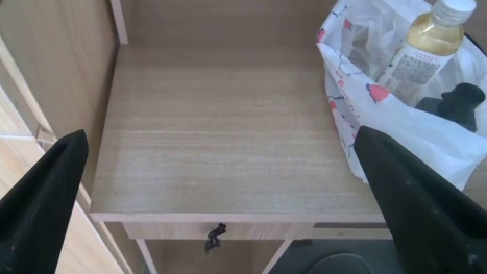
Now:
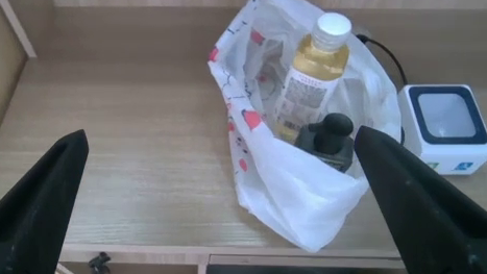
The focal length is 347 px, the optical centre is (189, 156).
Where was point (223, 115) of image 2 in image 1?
[321, 95]
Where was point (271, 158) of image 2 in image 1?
[400, 127]
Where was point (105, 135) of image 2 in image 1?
[212, 115]
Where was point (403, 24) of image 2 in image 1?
hidden
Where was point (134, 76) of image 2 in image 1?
[226, 61]
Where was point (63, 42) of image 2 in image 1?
[150, 30]
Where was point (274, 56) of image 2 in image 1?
[360, 41]
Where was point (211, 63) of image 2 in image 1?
[320, 44]
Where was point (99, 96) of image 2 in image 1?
[197, 79]
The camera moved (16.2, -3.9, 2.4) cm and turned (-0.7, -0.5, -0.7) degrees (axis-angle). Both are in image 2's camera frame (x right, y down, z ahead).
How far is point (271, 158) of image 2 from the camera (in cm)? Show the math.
In image 1: (400, 127)
Lens distortion: small
With the camera's turn undone = (400, 127) rotated by (0.7, 0.5, 0.7) degrees = (405, 125)
Shift in x = 405 − 271 = 134 px
Pixels from centre = 405 − 189 = 216 px
Depth = (focal length × move right − pixels from centre × move ahead) / shift = (347 × 16.2 − 216 × 2.4) / 134 = (5621.4 − 518.4) / 134 = 5103 / 134 = 38.1 cm
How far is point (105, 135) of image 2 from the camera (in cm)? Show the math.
In image 1: (212, 115)
Lens distortion: small
With the camera's turn undone = (212, 115) rotated by (0.7, 0.5, 0.7) degrees = (216, 111)
Shift in x = 216 − 105 = 111 px
Pixels from centre = 216 − 189 = 27 px
Depth = (focal length × move right − pixels from centre × move ahead) / shift = (347 × 16.2 − 27 × 2.4) / 111 = (5621.4 − 64.8) / 111 = 5556.6 / 111 = 50.1 cm
